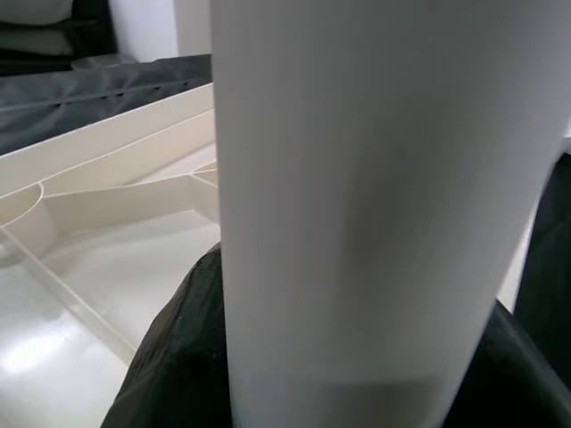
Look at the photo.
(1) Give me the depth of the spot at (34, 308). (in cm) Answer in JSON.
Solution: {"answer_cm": 15.0}
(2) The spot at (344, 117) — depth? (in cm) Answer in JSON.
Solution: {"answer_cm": 4.2}
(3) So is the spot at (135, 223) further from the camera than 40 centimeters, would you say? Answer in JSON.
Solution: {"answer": false}
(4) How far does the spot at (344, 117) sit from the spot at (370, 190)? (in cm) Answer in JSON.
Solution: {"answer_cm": 1.0}
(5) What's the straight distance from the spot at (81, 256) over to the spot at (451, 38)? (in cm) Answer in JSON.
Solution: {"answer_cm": 18.7}
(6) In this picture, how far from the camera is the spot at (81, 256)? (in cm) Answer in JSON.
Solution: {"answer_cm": 17.8}
